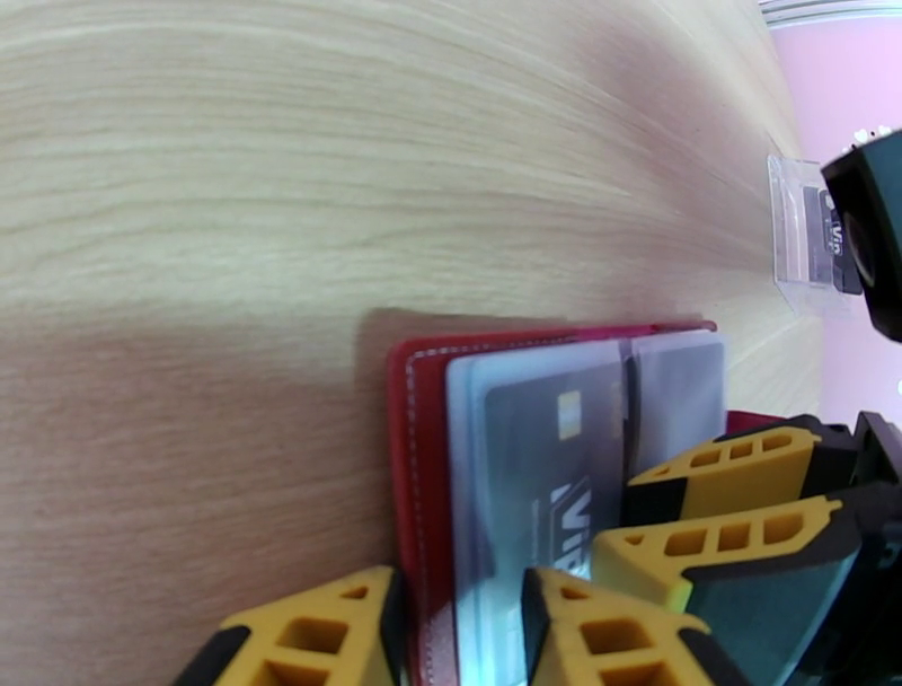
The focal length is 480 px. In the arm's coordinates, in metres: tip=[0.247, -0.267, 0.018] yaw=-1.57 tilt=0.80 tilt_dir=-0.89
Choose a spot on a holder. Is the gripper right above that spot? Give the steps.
Holder: pixel (818, 244)
Spot straight below the gripper: (458, 581)
Gap right in the image ≈ 0.317 m
Gap up in the image ≈ 0.128 m
Image right, in the arm's axes = (cos(yaw), sin(yaw)) = (cos(-1.57), sin(-1.57)) = (0.001, -1.000)
Image up, in the arm's axes = (-sin(yaw), cos(yaw)) = (1.000, 0.001)
Move = gap right * image right + gap up * image up = 0.317 * (0.001, -1.000) + 0.128 * (1.000, 0.001) = (0.128, -0.317) m
Goal = tip + move = (0.247, -0.267) + (0.128, -0.317) = (0.375, -0.584) m
Distance to move = sqrt(0.128^2 + (-0.317)^2) = 0.342 m
Lined up (within 0.02 m)? 0.342 >= 0.02, so no
